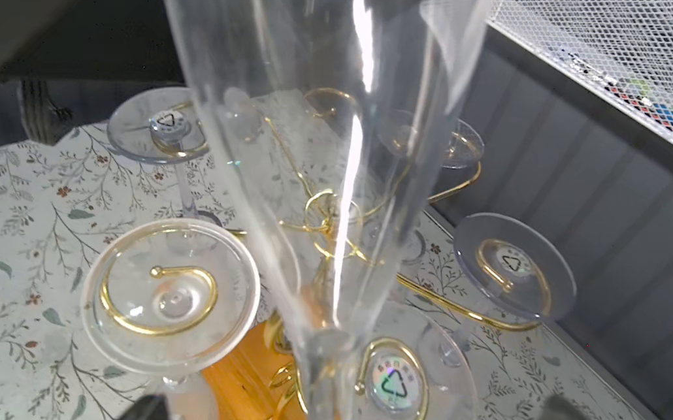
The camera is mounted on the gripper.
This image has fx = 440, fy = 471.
<question>Estimate the distance between the camera and pixel x=107, y=22. Roughly is fine. Tell me briefly.</question>
<answer>10 cm.</answer>
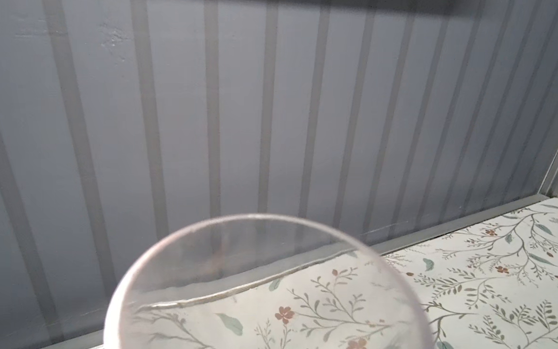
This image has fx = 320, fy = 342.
<question>Estimate the distance between the camera and pixel x=98, y=55. Roughly is fine. Tell me briefly.</question>
<answer>24 cm.</answer>
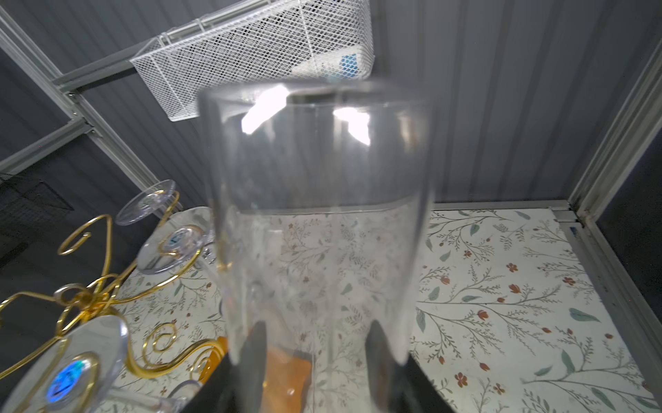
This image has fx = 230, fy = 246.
<question>Estimate the distance between the camera and pixel x=491, y=390. Roughly is fine. Tell me briefly.</question>
<answer>33 cm.</answer>
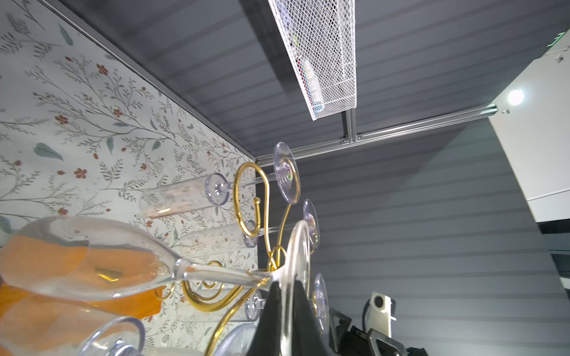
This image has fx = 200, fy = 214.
<question>Estimate the distance between the camera and pixel x=376, y=169. Roughly is fine. Tell me briefly.</question>
<answer>82 cm.</answer>
